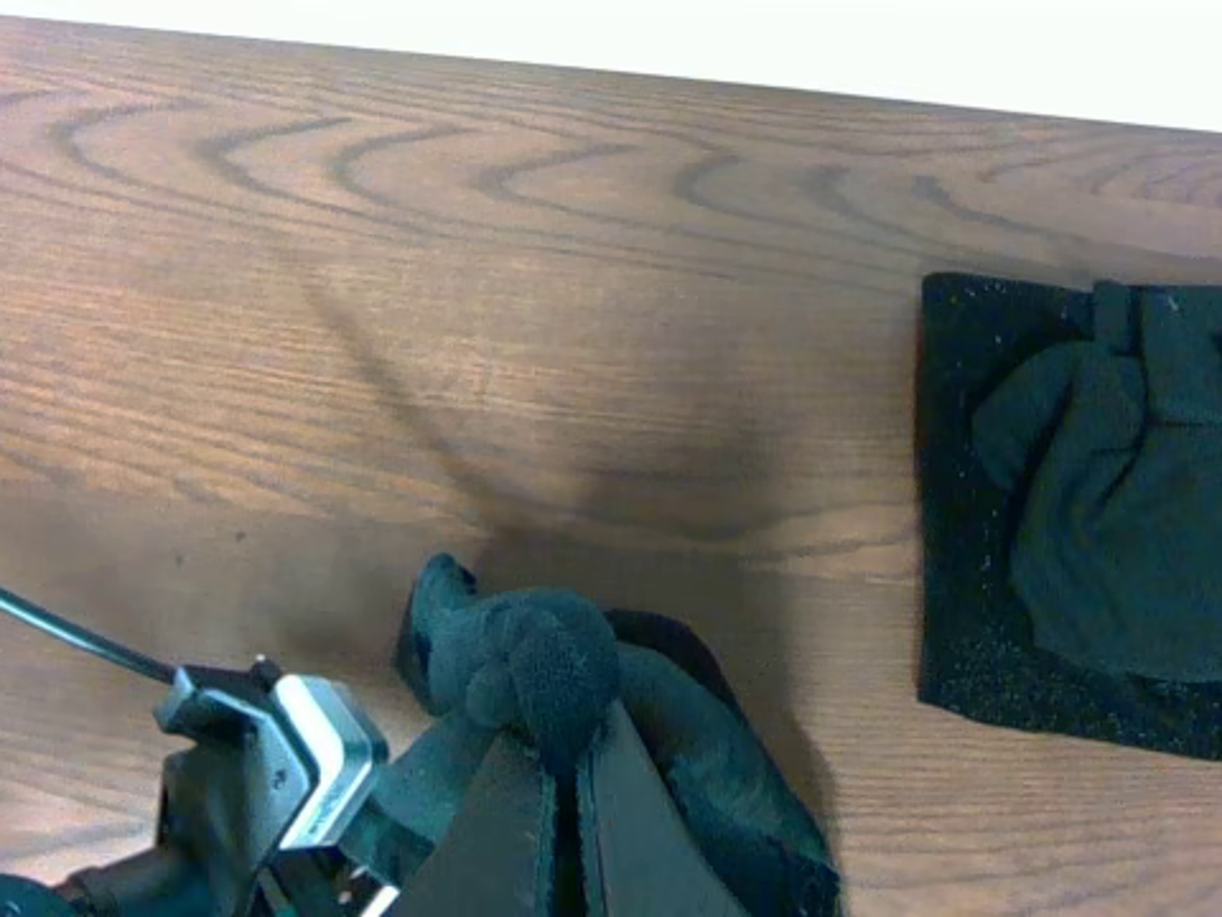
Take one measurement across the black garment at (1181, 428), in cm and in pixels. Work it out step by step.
Physical span ~ 21.5 cm
Opposite edges: (1181, 289), (1181, 681)
Apparent span = 681 - 289 = 392 px
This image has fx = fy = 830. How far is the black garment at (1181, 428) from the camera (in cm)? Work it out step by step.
Distance = focal length * physical span / apparent span = 830 * 21.5 / 392 = 45.5 cm
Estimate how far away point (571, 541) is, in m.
0.499
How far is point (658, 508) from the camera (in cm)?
50.5
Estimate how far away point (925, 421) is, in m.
0.494
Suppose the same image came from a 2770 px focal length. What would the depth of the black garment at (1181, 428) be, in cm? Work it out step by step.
Distance = focal length * physical span / apparent span = 2770 * 21.5 / 392 = 151.9 cm
